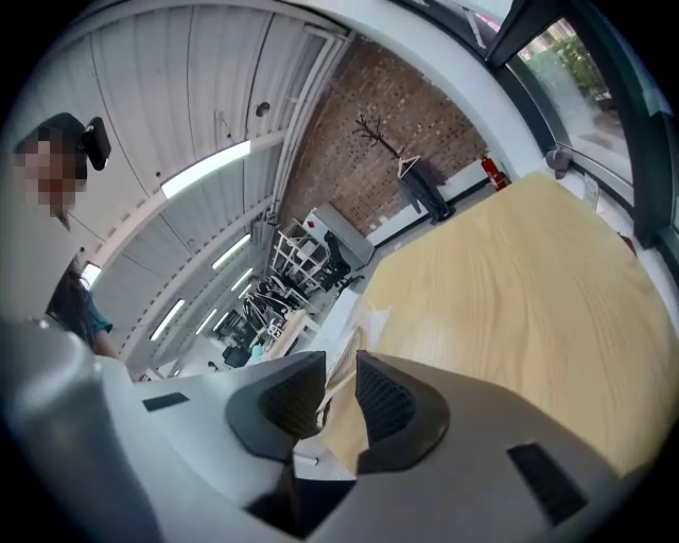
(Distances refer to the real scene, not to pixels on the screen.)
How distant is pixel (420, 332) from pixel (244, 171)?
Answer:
3.4 m
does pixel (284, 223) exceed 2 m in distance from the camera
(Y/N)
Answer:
Y
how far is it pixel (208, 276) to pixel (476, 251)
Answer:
5.3 m
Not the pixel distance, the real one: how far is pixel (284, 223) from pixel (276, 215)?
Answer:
0.4 m
